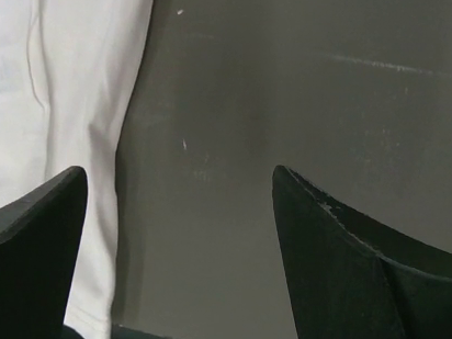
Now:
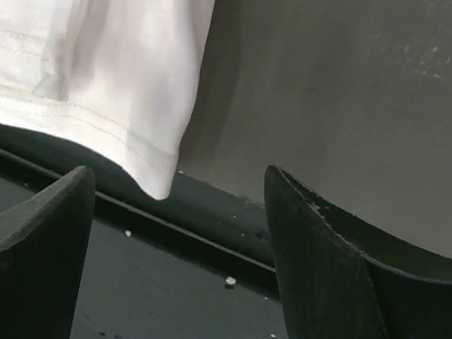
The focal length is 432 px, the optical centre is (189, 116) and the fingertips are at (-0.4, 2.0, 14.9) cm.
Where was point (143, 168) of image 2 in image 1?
[89, 331]
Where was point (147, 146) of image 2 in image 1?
[88, 315]
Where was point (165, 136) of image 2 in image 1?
[98, 308]
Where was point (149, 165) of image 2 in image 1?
[92, 328]
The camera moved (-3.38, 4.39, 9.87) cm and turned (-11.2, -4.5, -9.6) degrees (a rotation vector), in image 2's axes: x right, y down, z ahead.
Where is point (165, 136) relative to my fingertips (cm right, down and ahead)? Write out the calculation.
Same point in image 1: (98, 308)
Lens distortion: small
With the camera's turn undone = (98, 308) rotated by (11.2, 4.5, 9.6) degrees = (116, 199)
Disparity in y = 199 - 136 = 63 px
Pixels from centre = 199 - 116 = 83 px
Depth = (focal length * move down - pixels from centre * move ahead) / disparity = (432 * 4.39 - 83 * 9.87) / 63 = (1896.48 - 819.21) / 63 = 1077.27 / 63 = 17.1 cm
Right of the camera = (x - centre x) * depth / focal length = (165 - 189) * 17.1 / 432 = -1.0 cm
Down from the camera = (y - centre y) * depth / focal length = (136 - 116) * 17.1 / 432 = 0.8 cm
From the fingertips = (right, down, depth) - fingertips = (-1.0, 0.8, 17.1) - (-0.4, 2.0, 14.9) = (-0.6, -1.2, 2.2) cm
Is that point where the fingertips would close? no
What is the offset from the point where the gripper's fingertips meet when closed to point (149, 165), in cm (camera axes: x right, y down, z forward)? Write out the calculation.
Same point in image 1: (92, 328)
Lens distortion: too large to triangulate
Depth by eye: about 16.9 cm
Right of the camera = (x - centre x) * depth / focal length = (149 - 189) * 16.9 / 432 = -1.6 cm
Down from the camera = (y - centre y) * depth / focal length = (165 - 116) * 16.9 / 432 = 1.9 cm
From the fingertips = (right, down, depth) - fingertips = (-1.6, 1.9, 16.9) - (-0.4, 2.0, 14.9) = (-1.2, -0.1, 2.0) cm
Is that point where the fingertips would close? maybe
